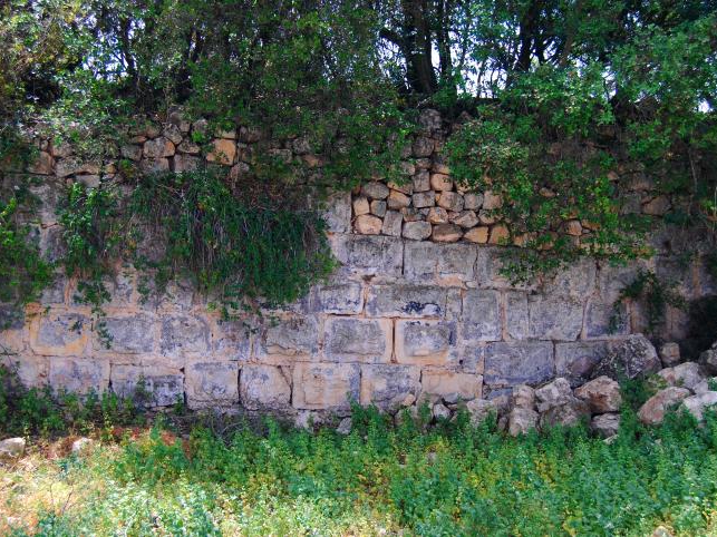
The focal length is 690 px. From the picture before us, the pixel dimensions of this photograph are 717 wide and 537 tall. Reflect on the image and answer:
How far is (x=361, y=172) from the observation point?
547cm

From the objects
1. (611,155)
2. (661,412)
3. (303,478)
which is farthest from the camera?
(611,155)

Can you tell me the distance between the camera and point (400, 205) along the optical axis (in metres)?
5.71

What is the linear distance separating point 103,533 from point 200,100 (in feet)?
10.4

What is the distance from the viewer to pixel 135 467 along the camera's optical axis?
4302 millimetres

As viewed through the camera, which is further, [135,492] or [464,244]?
[464,244]

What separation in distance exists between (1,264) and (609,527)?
4.53 meters

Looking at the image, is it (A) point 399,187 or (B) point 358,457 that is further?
(A) point 399,187

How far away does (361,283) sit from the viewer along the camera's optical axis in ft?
18.6

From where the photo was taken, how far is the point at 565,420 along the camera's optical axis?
5225 millimetres

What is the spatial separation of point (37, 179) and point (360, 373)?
9.73 ft

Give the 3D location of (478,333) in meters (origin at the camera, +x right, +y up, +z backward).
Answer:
(1.03, -0.56, -5.84)

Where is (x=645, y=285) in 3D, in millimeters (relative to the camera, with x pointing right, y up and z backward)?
(2572, -155, -6158)

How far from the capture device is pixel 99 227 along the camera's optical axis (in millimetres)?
5275

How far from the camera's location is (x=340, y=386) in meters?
5.65

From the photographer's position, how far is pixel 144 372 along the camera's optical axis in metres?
5.51

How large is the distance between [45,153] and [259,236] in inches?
70.4

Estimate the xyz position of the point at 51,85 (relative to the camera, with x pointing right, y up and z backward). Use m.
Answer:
(-2.54, 1.52, -5.68)

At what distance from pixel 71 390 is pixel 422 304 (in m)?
2.90

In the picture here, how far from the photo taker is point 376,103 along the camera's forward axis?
5379 mm

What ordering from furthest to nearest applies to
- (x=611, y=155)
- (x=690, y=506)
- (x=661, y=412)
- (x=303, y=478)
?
(x=611, y=155), (x=661, y=412), (x=303, y=478), (x=690, y=506)

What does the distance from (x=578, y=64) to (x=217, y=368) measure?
156 inches
